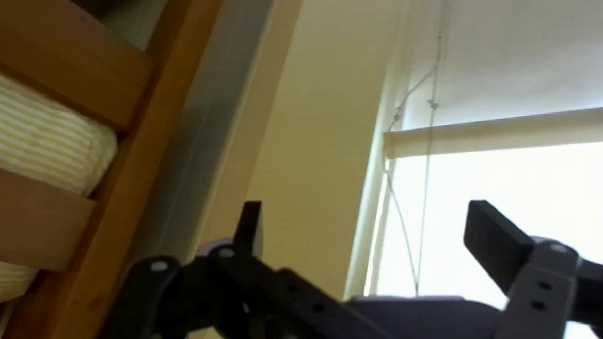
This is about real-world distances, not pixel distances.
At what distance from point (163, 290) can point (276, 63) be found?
43.1cm

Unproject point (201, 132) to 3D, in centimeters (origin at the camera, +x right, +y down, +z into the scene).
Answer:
(-15.1, -5.6, 56.4)

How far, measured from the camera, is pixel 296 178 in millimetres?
382

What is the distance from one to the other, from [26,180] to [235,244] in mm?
322

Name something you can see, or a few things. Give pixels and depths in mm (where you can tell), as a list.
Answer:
- bunk mattress (21, 126): 340 mm
- pull cord (432, 103)

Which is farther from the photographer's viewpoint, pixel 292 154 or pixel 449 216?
pixel 292 154

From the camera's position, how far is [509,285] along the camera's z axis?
130 mm

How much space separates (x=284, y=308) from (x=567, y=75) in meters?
0.273

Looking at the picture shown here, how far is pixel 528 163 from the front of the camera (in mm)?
261

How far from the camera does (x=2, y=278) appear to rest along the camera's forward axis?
0.362m

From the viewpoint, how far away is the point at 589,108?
0.791ft

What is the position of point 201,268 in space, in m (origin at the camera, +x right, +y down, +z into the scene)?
(-0.030, 0.030, 0.114)

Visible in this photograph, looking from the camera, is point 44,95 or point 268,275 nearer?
point 268,275

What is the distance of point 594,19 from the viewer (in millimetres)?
265

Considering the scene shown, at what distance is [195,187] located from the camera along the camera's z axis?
20.50 inches

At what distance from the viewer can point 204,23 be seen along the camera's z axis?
0.473m

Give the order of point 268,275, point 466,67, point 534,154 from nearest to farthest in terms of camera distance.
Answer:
point 268,275
point 534,154
point 466,67

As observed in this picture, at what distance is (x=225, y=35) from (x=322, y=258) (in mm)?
448
